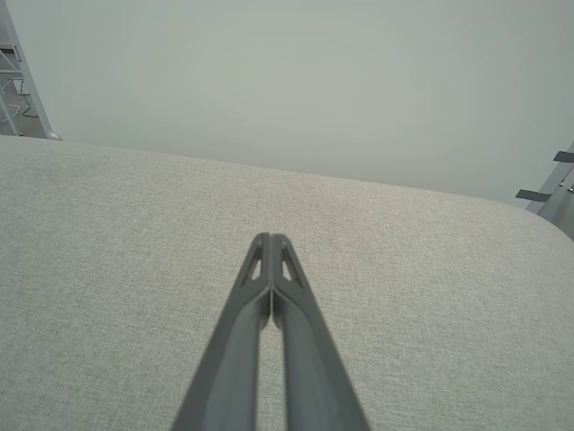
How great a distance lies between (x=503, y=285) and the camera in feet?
1.03

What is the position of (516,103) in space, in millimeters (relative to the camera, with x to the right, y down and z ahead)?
(403, -196, 539)

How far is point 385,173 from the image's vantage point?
660mm

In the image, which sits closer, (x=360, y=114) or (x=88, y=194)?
(x=88, y=194)

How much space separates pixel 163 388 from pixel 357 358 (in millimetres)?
142

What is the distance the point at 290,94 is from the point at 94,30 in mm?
426

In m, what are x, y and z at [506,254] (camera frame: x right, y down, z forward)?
(0.251, 0.044, 0.356)

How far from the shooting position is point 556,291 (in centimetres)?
31.9

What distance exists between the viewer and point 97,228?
29.3cm

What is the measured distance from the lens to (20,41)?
1.946ft

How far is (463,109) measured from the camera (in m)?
0.56

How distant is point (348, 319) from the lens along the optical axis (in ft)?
0.83

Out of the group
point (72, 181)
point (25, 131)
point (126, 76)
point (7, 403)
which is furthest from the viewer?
point (25, 131)

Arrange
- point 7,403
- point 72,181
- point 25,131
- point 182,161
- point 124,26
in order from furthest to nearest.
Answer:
1. point 25,131
2. point 124,26
3. point 182,161
4. point 72,181
5. point 7,403

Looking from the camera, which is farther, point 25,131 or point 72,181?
point 25,131

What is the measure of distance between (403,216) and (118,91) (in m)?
0.65

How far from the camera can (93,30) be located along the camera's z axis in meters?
0.56

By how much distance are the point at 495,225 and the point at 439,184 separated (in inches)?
10.74

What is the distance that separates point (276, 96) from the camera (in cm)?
59.1

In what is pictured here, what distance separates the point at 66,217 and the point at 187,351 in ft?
0.70

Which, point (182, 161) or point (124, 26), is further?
point (124, 26)

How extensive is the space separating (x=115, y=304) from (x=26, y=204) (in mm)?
199

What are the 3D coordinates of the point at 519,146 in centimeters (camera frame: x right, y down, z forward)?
(44.2, -13.1, 58.6)
